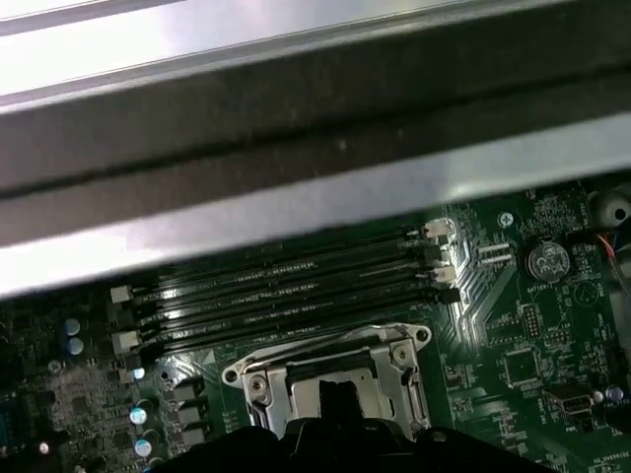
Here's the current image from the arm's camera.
- Depth-wise, the cover at [254, 378] or pixel [35, 91]: which comes first?
[A] pixel [35, 91] [B] the cover at [254, 378]
- B
- between pixel [294, 265] and pixel [143, 93] which is further from camera
[A] pixel [294, 265] [B] pixel [143, 93]
- A
- Distance of pixel [514, 304] from the lens?
[A] 4.2 centimeters [B] 9.0 centimeters [C] 19.0 centimeters [D] 2.0 centimeters
- C
- how far between pixel [143, 93] and the cover at [254, 378]
[A] 16.3 centimeters [B] 8.5 centimeters
- A
